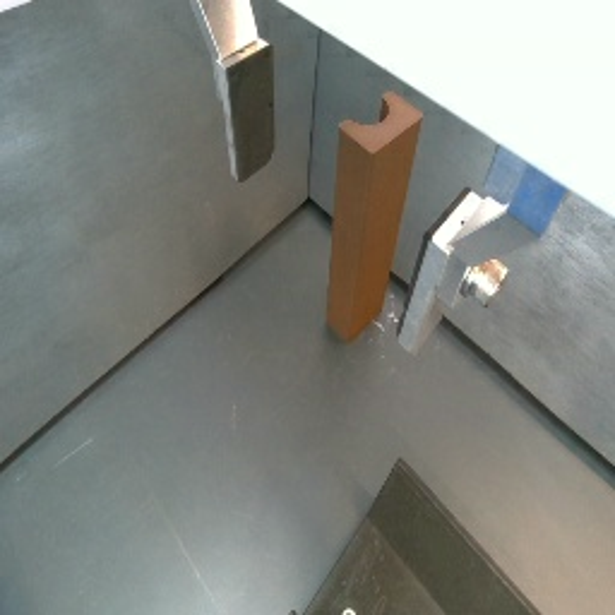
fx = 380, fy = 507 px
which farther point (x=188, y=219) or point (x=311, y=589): point (x=188, y=219)
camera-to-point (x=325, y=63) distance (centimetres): 40.3
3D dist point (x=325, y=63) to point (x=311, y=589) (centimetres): 37.3
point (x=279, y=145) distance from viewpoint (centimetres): 38.9
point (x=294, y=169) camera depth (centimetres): 39.9
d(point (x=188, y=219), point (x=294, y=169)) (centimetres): 12.1
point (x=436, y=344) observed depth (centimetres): 33.4
